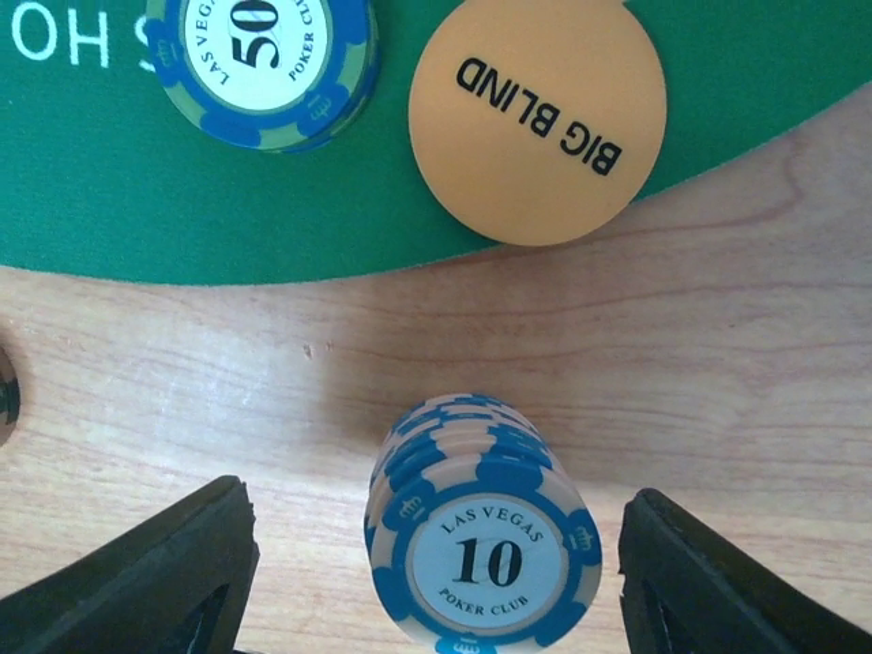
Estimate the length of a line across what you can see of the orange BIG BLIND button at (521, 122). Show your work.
Real size ≈ 4.8 cm
Opposite edges: (410, 122), (665, 122)
Size in the image = 665 - 410 = 255 px
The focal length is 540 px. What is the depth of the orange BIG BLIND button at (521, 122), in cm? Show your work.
Depth = focal length · real size / size in the image = 540 · 4.8 / 255 = 10.2 cm
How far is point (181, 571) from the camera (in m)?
0.069
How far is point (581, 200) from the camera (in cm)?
10.4
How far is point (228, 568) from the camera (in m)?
0.083
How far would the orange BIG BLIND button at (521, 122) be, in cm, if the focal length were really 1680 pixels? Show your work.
Depth = focal length · real size / size in the image = 1680 · 4.8 / 255 = 31.6 cm
